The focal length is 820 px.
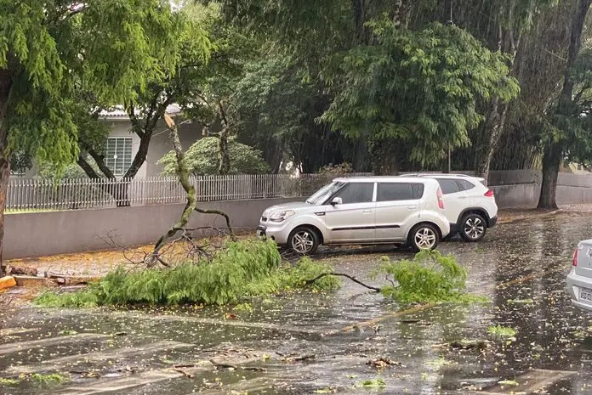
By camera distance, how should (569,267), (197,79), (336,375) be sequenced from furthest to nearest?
1. (197,79)
2. (569,267)
3. (336,375)

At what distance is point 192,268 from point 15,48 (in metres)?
4.11

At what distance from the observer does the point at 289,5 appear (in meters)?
27.3

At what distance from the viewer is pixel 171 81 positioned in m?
24.4

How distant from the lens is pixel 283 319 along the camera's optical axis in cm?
1127

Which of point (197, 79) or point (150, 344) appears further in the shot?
point (197, 79)

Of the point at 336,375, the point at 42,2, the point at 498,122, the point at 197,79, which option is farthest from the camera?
the point at 498,122

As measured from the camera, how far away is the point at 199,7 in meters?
33.3

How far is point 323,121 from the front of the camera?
28.2m

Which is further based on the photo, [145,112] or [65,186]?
[145,112]

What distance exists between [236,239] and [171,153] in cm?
1862

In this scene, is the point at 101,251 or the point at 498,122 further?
the point at 498,122

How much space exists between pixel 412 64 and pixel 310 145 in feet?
27.3

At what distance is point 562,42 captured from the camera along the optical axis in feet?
116

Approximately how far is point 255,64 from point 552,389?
23375 millimetres

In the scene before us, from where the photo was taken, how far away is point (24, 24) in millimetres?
12043

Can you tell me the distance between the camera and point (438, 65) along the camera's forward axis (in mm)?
24854

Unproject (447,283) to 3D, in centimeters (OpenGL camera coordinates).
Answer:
(241, -136, -1310)

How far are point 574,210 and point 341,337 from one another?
98.2 ft

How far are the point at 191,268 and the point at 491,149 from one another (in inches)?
901

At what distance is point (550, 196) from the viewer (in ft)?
122

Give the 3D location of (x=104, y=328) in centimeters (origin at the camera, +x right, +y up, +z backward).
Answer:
(-250, -171, -1072)

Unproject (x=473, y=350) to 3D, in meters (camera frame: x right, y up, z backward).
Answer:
(2.00, -1.73, -9.30)
